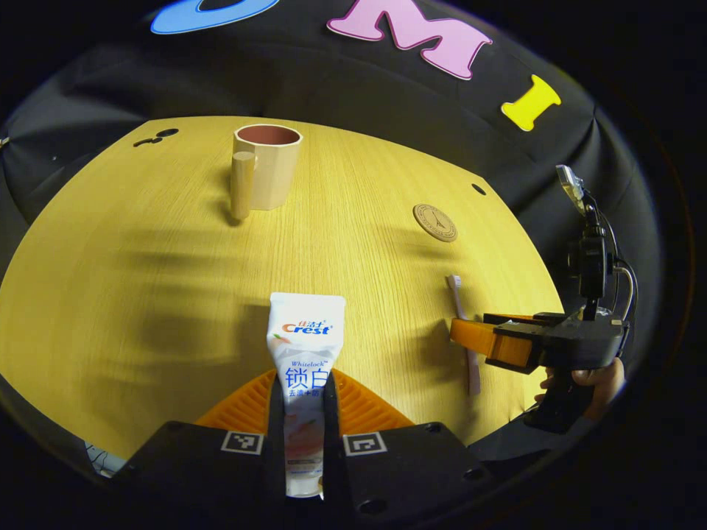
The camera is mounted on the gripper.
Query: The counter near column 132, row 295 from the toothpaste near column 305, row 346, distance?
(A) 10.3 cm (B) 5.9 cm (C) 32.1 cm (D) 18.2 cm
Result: (D) 18.2 cm
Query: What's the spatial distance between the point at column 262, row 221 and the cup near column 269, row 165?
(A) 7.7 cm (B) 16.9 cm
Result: (A) 7.7 cm
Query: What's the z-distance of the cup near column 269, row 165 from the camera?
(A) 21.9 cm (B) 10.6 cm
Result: (A) 21.9 cm
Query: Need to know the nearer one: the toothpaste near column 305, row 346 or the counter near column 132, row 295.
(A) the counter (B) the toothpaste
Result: (B) the toothpaste
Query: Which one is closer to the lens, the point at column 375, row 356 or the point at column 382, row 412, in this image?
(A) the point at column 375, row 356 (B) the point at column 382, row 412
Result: (B) the point at column 382, row 412
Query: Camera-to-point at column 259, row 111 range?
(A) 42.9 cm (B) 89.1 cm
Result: (A) 42.9 cm
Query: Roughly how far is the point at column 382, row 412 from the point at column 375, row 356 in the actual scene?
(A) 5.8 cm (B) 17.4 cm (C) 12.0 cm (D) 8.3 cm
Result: (C) 12.0 cm
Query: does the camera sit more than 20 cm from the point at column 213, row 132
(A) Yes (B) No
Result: (A) Yes
